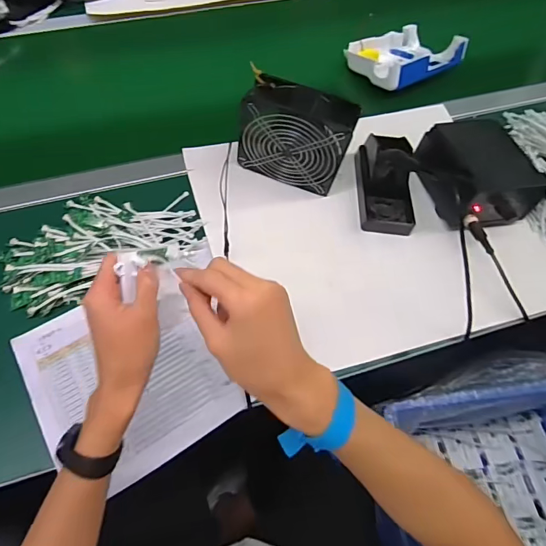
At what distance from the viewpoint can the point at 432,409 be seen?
690 millimetres

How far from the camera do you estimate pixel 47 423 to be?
0.452 metres

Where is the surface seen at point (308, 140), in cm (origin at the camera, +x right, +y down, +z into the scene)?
(4.4, -18.1, 54.9)

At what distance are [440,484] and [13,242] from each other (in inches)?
21.54

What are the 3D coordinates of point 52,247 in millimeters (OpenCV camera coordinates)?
(-296, -35, 522)

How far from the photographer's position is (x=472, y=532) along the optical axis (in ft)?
1.300

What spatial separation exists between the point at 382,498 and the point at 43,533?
0.283m

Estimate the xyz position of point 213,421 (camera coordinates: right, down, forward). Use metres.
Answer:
(-0.070, 0.156, 0.479)

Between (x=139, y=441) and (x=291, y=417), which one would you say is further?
(x=139, y=441)

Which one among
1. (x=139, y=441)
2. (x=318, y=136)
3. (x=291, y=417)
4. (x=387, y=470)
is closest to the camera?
(x=291, y=417)

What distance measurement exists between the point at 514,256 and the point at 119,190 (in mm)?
605

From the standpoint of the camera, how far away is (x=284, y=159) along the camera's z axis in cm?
58.7

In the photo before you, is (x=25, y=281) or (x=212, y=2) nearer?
(x=25, y=281)

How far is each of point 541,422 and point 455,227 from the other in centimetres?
48.3

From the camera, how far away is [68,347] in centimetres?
48.9

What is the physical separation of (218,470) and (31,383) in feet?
2.215

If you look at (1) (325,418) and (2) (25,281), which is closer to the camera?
(1) (325,418)

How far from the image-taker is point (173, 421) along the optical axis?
0.478 metres

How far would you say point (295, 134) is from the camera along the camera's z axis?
0.548m

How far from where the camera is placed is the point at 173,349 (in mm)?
501

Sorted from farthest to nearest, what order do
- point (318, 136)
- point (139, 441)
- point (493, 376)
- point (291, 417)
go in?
point (493, 376) > point (318, 136) > point (139, 441) > point (291, 417)

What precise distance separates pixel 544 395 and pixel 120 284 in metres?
0.684

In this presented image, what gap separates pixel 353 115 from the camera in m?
0.532
